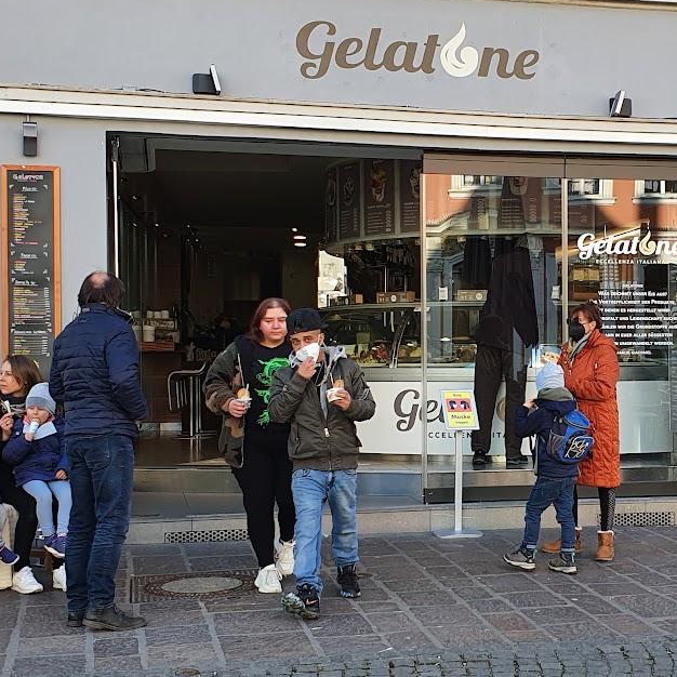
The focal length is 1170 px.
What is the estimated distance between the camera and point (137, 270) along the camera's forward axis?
14.2m

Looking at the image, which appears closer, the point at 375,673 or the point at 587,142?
the point at 375,673

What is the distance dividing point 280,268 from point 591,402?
18.0 metres

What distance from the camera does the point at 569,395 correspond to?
786cm

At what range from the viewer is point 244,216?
19432mm

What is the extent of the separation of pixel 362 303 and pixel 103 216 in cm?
348

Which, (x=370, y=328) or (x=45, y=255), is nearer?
(x=45, y=255)

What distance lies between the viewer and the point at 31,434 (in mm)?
7474

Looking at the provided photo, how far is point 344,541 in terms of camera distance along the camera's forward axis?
700 cm

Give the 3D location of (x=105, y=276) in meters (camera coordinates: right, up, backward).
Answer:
(-1.30, 0.35, -6.43)

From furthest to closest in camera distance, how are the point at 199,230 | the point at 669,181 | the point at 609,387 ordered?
the point at 199,230 → the point at 669,181 → the point at 609,387

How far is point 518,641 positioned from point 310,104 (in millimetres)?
4608

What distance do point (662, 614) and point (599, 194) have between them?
4448 millimetres

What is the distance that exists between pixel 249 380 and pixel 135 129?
8.14 feet

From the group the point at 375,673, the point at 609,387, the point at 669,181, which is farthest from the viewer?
the point at 669,181

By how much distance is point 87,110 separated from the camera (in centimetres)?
852

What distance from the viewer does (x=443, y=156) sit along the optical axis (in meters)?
9.68

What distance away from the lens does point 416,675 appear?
5619mm

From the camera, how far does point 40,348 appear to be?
27.9 ft

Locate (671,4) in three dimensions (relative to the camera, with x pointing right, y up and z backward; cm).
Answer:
(278, 280, -994)

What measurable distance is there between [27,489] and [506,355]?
4.56m

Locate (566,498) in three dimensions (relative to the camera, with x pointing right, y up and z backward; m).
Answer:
(1.52, -1.07, -7.91)

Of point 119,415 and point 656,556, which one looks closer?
point 119,415
